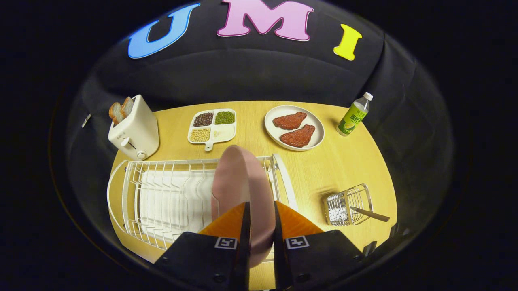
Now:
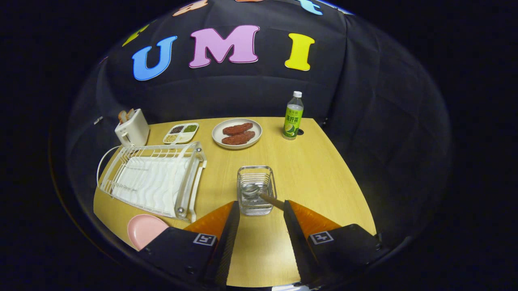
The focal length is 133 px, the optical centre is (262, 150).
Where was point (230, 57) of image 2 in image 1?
[276, 30]
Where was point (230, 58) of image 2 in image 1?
[277, 31]
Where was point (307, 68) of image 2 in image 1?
[352, 58]
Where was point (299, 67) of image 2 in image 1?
[346, 56]
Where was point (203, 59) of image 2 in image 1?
[240, 27]
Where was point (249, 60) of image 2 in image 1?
[299, 38]
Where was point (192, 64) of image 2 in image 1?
[221, 32]
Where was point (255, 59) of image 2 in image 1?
[306, 38]
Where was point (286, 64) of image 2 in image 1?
[335, 51]
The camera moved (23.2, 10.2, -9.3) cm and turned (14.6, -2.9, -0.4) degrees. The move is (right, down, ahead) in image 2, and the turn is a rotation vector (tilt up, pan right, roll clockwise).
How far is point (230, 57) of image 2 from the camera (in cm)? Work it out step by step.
Same point in image 1: (276, 30)
Lens distortion: too large to triangulate
Depth by eye ≈ 48.1 cm
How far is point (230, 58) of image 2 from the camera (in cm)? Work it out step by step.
Same point in image 1: (277, 31)
Lens distortion: too large to triangulate
Depth by eye ≈ 48.6 cm
